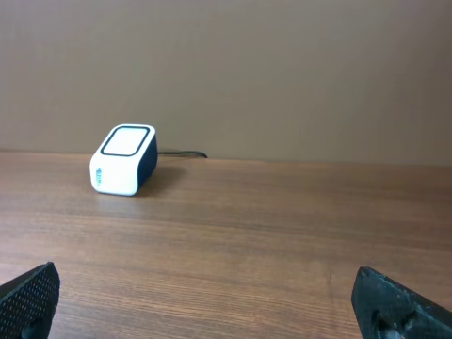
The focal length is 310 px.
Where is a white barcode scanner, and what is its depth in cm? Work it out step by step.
Position in the image: (124, 159)
Edges: (90, 160), (156, 160)
Size in the image = 156 − 90 = 66 px
Actual size ≈ 11.2 cm
Depth = focal length × actual size ÷ size in the image = 310 × 11.2 ÷ 66 = 52.6 cm
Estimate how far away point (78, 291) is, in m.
0.33
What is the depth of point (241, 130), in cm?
60.6
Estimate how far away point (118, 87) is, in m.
0.61
